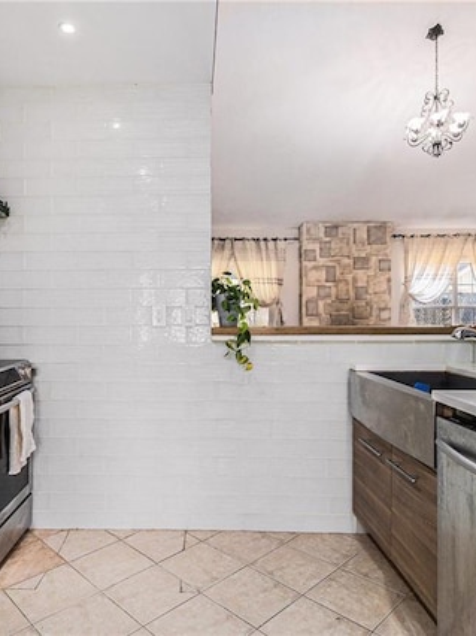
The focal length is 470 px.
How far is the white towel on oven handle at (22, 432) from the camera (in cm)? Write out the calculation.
Opposite edges: (22, 391), (21, 471)
Real span ≈ 38.0 cm
Span in pixels = √((22 − 21)² + (471 − 391)²) = 80 px
Distance = focal length × real span ÷ span in pixels = 470 × 38.0 ÷ 80 = 223.2 cm
